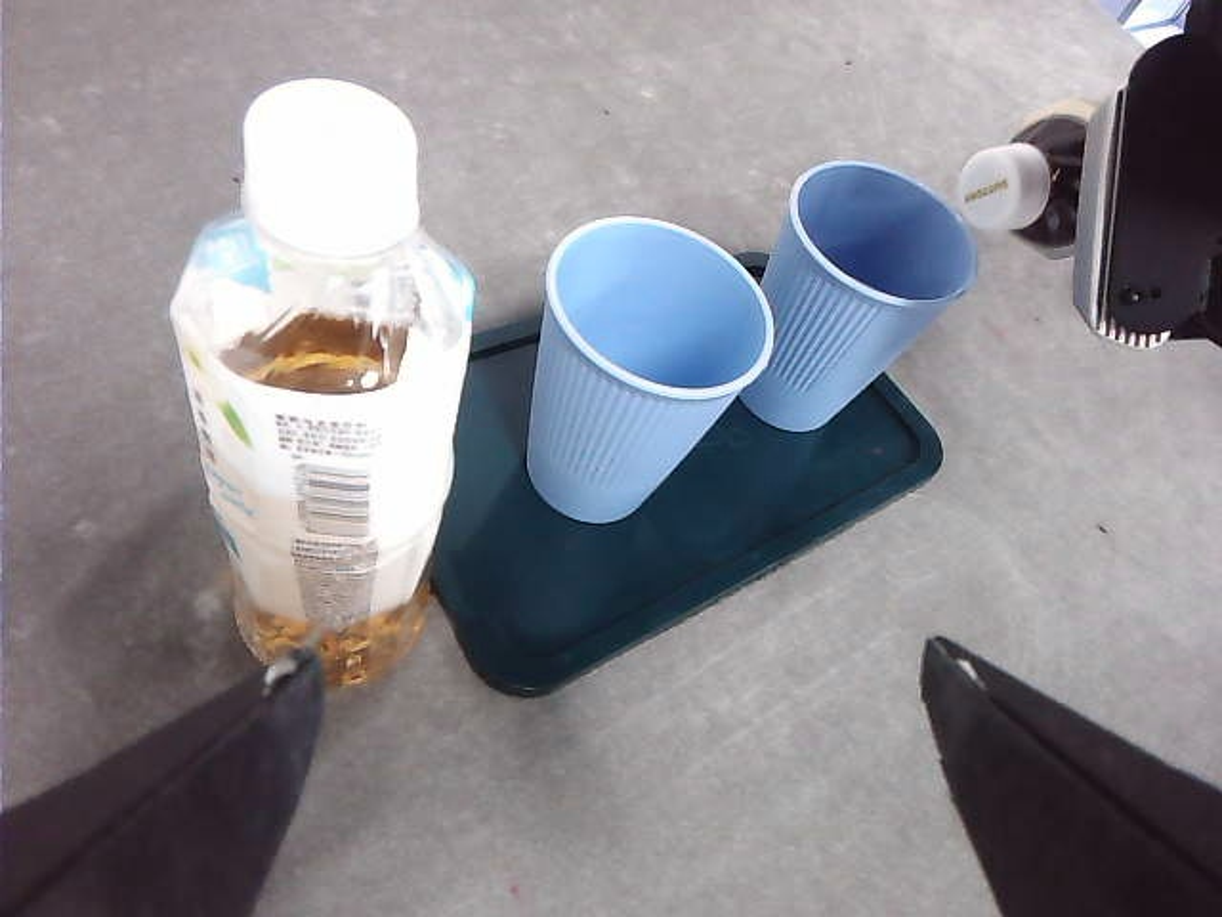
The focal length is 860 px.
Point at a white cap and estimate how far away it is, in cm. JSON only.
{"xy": [329, 144], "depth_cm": 15.7}
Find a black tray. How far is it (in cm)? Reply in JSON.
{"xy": [545, 593], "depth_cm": 34.7}
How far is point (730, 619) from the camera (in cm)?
36.7
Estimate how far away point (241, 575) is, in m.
0.265
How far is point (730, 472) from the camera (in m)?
0.406
